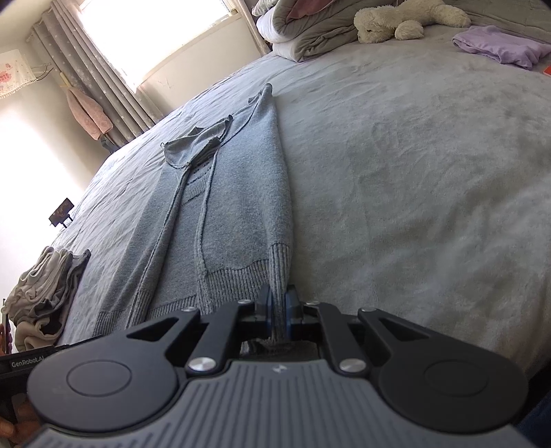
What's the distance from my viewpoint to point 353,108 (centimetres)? Estimated at 30 centimetres.
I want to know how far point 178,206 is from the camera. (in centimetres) Looks like 33 centimetres.
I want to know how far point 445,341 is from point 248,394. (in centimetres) That's roughly 6 centimetres.
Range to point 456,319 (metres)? I'd estimate 0.10 metres.
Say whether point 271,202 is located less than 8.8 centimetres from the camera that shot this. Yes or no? no
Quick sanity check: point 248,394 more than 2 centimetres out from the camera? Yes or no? yes
